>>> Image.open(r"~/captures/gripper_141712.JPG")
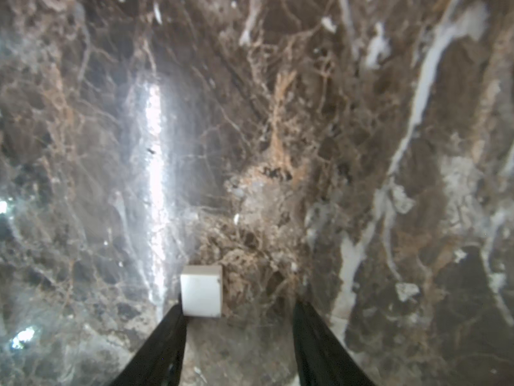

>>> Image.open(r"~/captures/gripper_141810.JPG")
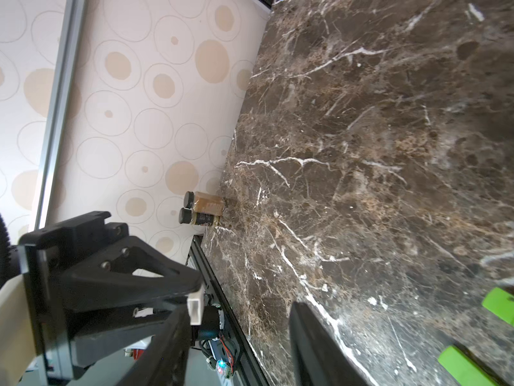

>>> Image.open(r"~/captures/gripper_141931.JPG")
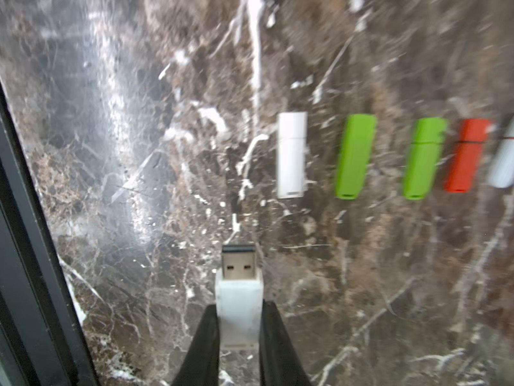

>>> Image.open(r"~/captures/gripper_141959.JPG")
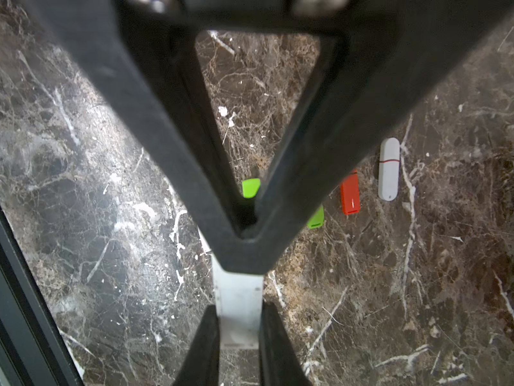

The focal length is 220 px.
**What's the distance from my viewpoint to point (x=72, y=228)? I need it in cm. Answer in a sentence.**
From where the picture was taken, point (x=72, y=228) is about 19.3 centimeters away.

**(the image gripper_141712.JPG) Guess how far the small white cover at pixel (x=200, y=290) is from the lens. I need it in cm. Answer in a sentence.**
The small white cover at pixel (x=200, y=290) has a depth from the camera of 9.2 centimeters.

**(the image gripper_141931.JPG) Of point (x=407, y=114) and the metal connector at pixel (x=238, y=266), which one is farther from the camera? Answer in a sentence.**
As for the metal connector at pixel (x=238, y=266) and point (x=407, y=114), the farther away is point (x=407, y=114).

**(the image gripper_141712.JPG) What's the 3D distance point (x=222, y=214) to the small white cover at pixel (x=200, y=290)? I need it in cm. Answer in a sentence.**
The 3D distance between point (x=222, y=214) and the small white cover at pixel (x=200, y=290) comes to 3.3 centimeters.

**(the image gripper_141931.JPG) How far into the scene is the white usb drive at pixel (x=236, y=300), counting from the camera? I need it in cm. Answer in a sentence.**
Relative to the camera, the white usb drive at pixel (x=236, y=300) sits at a depth of 8.2 centimeters.

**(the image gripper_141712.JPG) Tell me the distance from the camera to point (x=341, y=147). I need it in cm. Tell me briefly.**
Point (x=341, y=147) sits 8.6 centimeters from the camera.

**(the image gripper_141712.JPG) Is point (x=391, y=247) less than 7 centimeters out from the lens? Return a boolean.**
false

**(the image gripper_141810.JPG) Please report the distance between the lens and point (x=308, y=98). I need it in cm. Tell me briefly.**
Point (x=308, y=98) sits 40.3 centimeters from the camera.

